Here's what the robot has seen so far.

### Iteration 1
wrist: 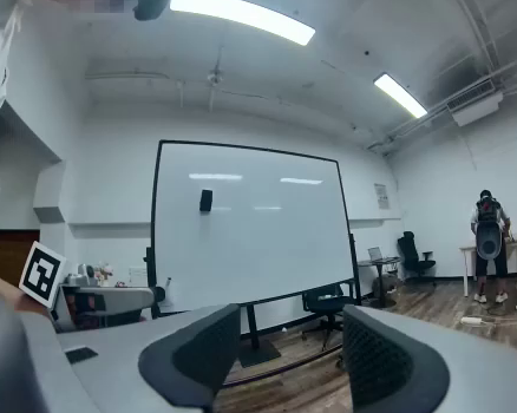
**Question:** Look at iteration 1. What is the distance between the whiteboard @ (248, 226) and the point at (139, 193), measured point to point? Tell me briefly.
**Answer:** Looks like 1.78 metres.

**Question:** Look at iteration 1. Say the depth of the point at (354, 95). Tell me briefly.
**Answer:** 2.56 metres or so.


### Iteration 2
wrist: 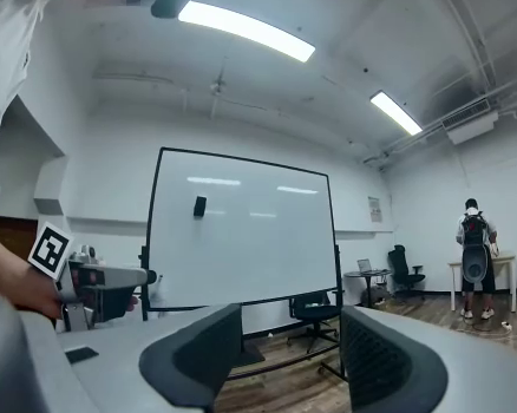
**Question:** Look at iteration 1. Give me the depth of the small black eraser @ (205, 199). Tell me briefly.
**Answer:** Estimated at 0.94 metres.

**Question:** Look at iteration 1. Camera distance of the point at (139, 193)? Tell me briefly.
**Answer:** The depth is 2.06 metres.


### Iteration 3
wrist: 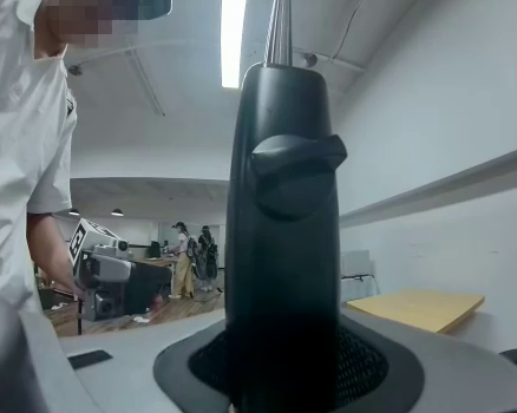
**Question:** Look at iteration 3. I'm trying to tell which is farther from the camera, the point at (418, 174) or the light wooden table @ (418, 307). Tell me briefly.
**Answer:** The point at (418, 174) is further.

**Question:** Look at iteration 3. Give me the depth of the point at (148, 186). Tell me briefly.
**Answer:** 5.68 metres from the camera.

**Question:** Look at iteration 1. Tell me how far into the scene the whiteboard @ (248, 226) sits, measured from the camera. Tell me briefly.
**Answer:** The camera is 1.01 metres from the whiteboard @ (248, 226).

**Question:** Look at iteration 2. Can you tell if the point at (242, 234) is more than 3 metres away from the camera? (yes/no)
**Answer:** No.

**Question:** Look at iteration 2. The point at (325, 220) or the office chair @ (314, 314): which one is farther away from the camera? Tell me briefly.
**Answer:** The office chair @ (314, 314), it's more distant.

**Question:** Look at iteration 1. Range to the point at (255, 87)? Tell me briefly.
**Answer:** Somewhere near 2.40 metres.

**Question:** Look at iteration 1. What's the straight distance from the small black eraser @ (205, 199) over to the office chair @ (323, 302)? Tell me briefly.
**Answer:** It comes to 1.80 metres.

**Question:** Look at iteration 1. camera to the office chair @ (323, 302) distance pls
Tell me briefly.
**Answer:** The office chair @ (323, 302) sits about 1.83 metres away.

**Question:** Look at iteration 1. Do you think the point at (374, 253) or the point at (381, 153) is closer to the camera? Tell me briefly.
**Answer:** The point at (374, 253) sits closer.

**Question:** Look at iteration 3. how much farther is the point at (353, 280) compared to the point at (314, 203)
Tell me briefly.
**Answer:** 1.51 metres, approximately.

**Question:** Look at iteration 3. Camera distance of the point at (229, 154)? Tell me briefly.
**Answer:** Looks like 3.41 metres.

